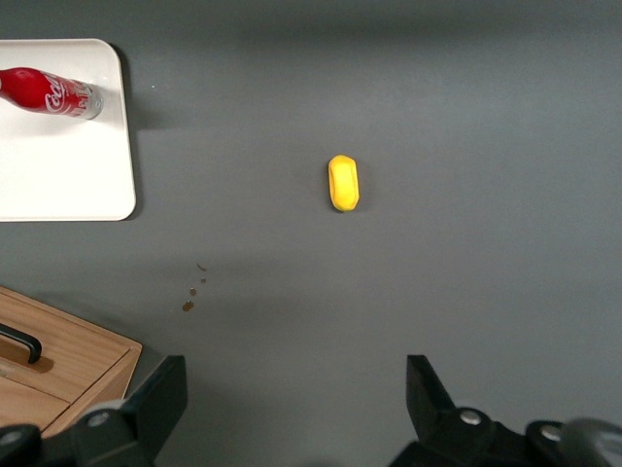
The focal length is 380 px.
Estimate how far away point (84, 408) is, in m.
0.482
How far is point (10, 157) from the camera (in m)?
0.580
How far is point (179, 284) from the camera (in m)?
0.621
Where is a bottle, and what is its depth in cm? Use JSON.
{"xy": [37, 91], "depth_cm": 44.0}
